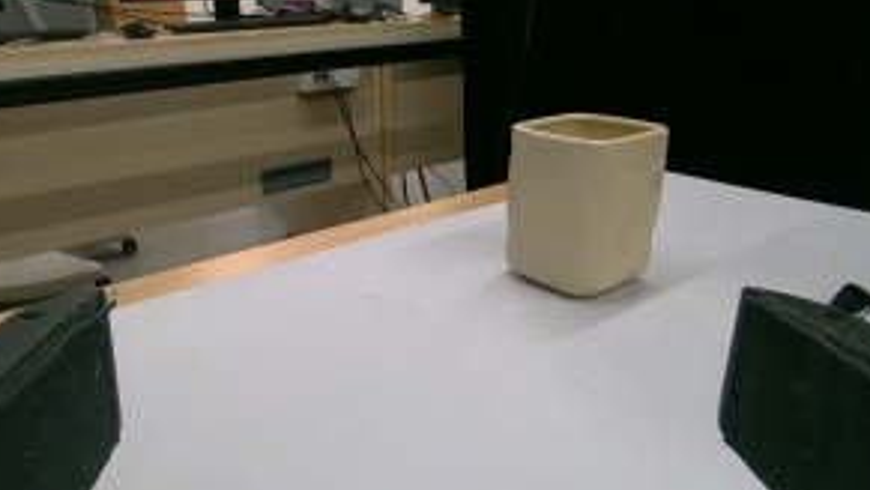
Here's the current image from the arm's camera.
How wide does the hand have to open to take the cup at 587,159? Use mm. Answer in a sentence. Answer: Edge to edge, the cup at 587,159 spans 97 mm.
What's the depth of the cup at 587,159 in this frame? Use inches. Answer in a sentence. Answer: From the lens, the cup at 587,159 is about 15.6 in away.
